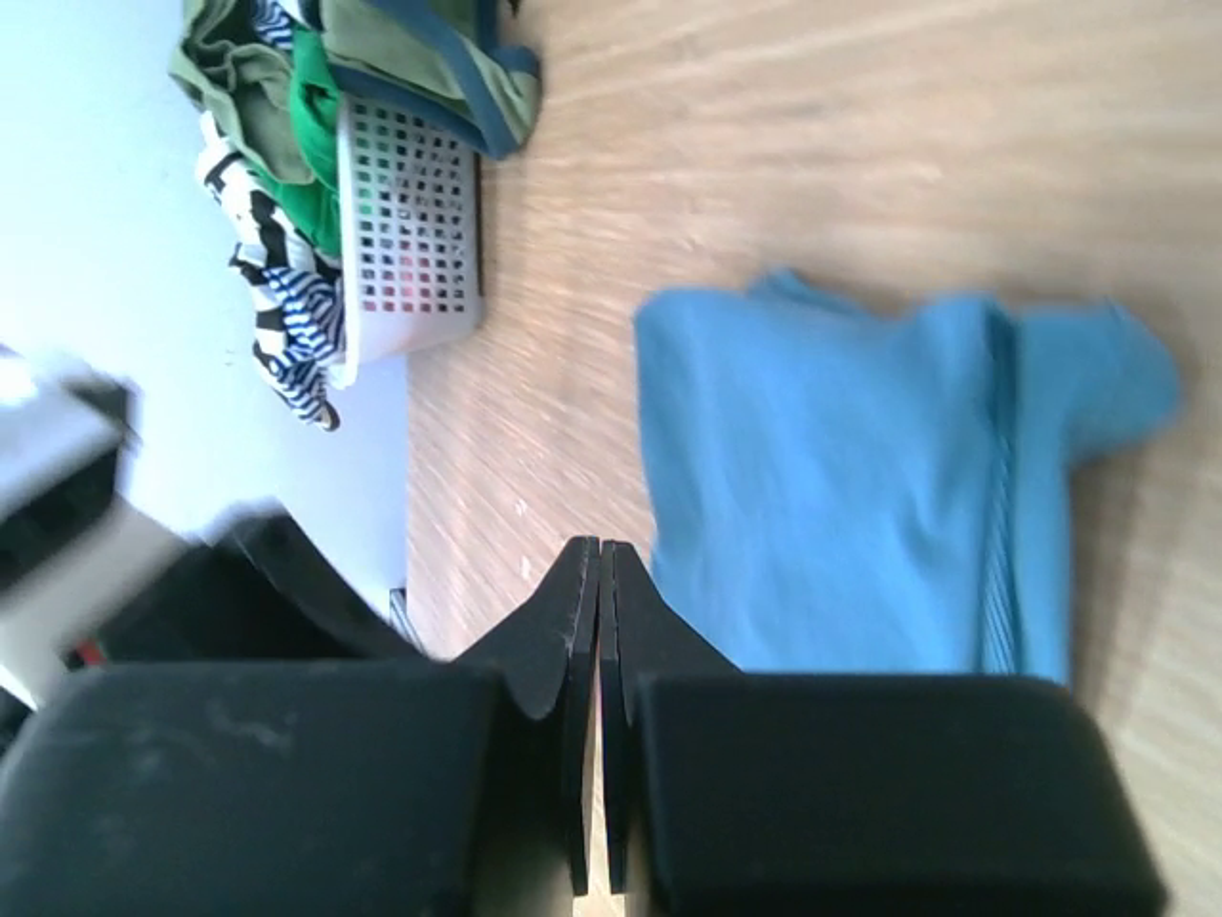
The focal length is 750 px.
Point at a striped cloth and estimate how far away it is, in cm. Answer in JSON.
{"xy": [294, 281], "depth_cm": 54.8}
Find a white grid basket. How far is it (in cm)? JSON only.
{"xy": [409, 180], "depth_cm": 50.5}
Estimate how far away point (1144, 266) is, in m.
0.170
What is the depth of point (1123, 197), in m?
0.173
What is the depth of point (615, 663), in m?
0.082
